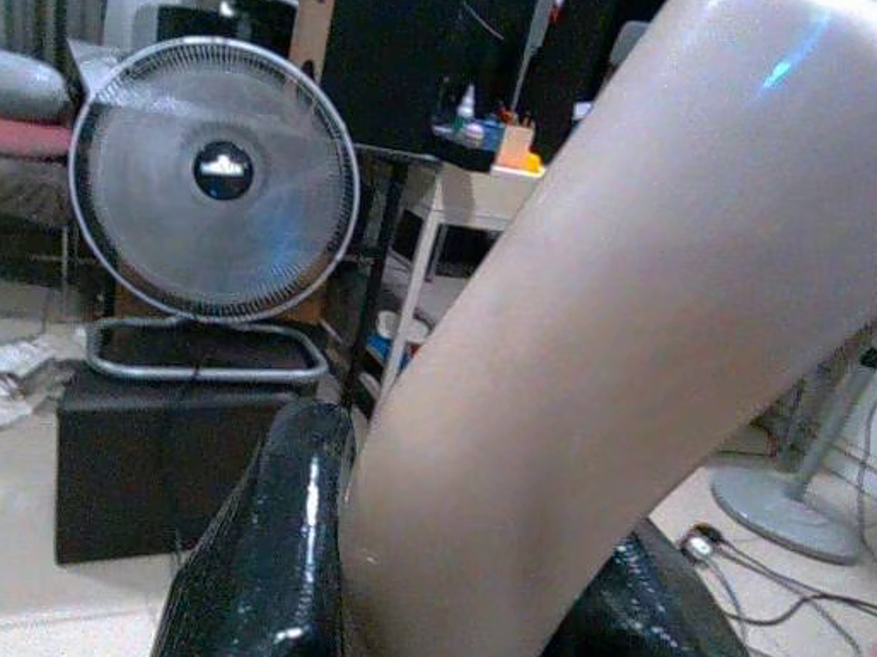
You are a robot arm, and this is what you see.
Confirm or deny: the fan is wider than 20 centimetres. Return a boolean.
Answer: true
